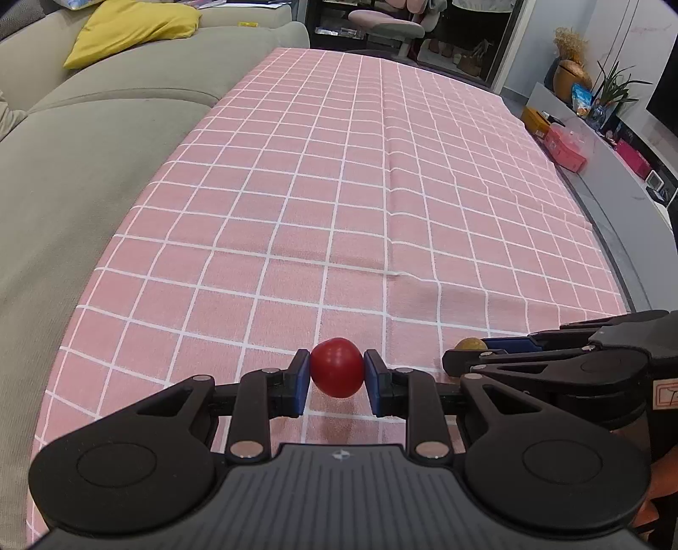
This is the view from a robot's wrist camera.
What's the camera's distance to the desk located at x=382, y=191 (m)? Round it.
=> 0.32 m, roughly.
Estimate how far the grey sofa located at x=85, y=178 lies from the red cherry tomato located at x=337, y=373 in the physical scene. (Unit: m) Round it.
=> ~0.39 m
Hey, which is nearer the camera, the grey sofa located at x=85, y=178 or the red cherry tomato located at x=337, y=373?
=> Should be the red cherry tomato.
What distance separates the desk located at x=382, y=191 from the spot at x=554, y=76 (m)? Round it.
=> I'd say 2.44 m.
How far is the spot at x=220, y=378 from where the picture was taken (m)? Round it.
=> Estimated at 0.19 m.
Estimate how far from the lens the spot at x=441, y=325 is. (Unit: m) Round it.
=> I'd say 0.24 m.
